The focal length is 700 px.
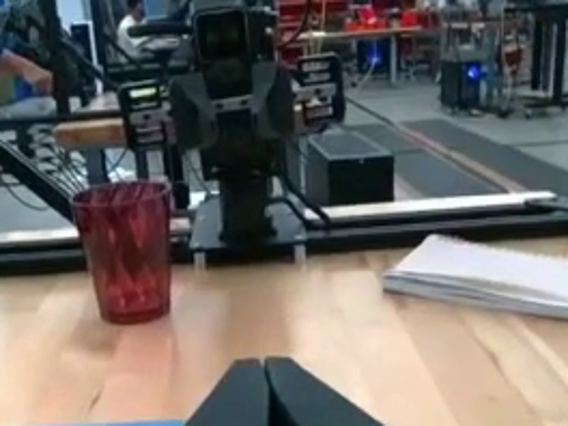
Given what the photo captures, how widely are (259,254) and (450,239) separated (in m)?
0.205

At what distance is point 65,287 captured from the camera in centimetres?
73.0

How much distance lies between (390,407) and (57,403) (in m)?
0.237

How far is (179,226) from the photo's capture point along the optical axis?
0.813 metres

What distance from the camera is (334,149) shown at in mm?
2942

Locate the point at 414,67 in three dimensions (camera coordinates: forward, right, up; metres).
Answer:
(5.889, 1.025, 1.156)

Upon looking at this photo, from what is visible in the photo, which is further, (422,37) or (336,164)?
(422,37)

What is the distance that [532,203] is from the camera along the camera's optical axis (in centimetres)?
86.8

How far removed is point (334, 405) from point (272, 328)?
52.4cm

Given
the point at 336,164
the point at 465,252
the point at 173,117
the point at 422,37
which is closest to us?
the point at 173,117

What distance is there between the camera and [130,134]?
0.594 m

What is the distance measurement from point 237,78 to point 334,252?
0.273 m

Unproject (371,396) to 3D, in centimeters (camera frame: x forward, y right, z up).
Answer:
(48.1, 5.9, -12.7)

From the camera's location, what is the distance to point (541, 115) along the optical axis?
5.676m

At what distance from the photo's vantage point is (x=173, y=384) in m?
0.508

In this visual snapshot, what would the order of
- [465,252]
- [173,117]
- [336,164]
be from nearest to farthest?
[173,117], [465,252], [336,164]

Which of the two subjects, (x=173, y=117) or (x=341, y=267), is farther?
(x=341, y=267)

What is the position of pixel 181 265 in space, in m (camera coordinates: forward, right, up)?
(0.785, -0.118, -0.061)

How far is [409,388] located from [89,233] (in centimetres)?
30.6

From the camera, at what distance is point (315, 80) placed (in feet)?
2.020

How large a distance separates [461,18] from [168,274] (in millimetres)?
5397

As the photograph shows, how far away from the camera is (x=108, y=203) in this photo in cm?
63.6

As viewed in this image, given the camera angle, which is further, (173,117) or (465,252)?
(465,252)
